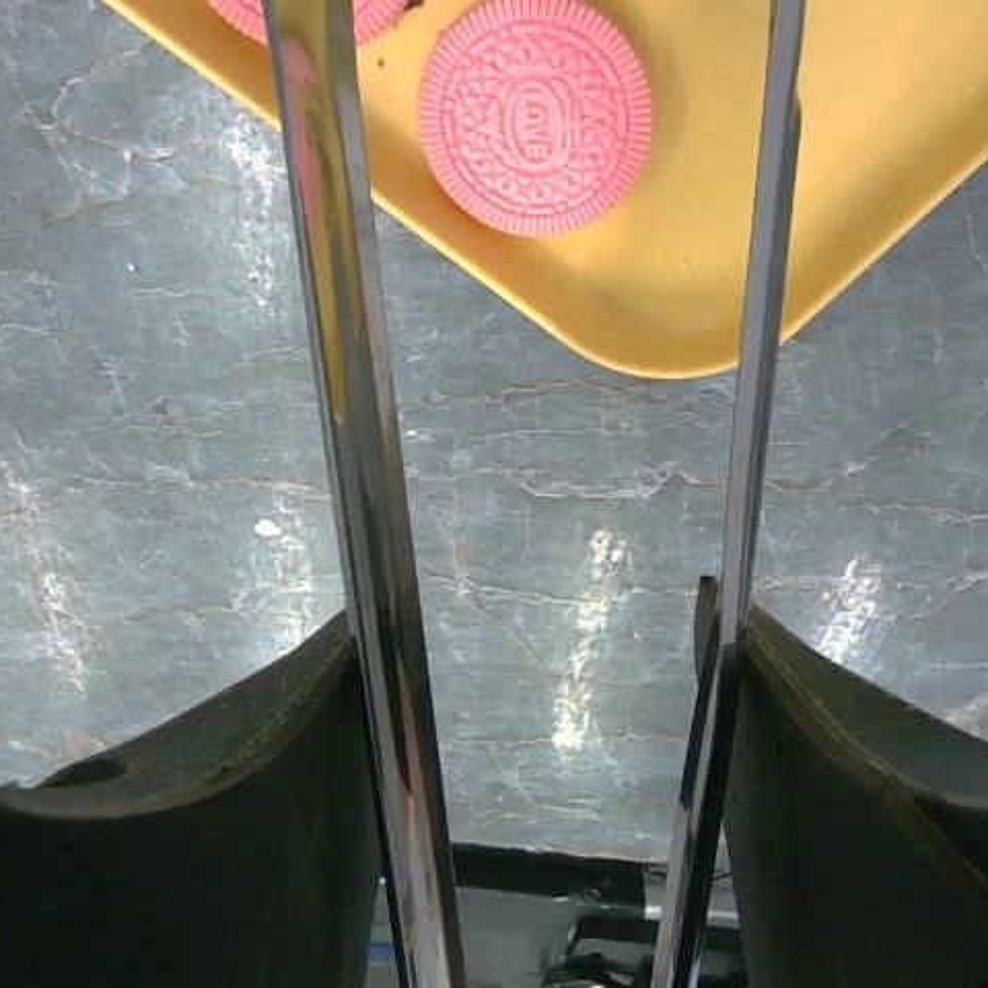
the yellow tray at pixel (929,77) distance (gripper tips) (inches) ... 4.7
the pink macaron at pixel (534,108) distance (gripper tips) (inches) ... 3.6
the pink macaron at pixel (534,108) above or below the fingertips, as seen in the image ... above
